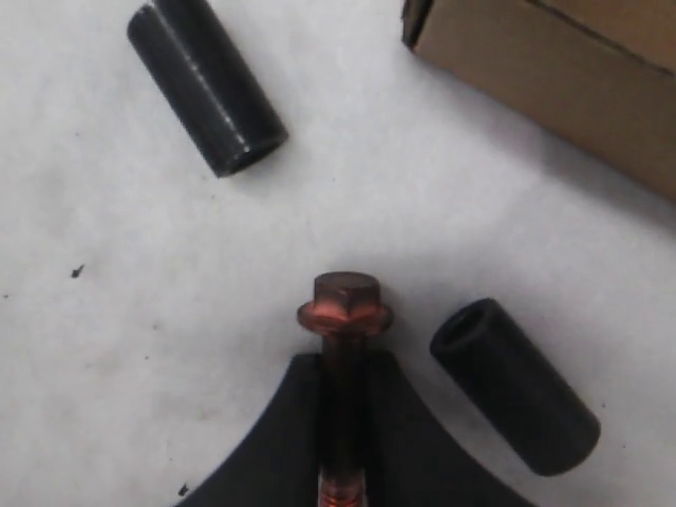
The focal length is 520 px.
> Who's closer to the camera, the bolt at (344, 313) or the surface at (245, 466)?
the surface at (245, 466)
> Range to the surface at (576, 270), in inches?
around 4.5in
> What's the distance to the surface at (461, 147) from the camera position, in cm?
around 10.9cm
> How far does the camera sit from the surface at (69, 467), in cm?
around 11.7cm
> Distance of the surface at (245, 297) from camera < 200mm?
yes
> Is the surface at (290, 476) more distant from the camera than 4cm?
yes
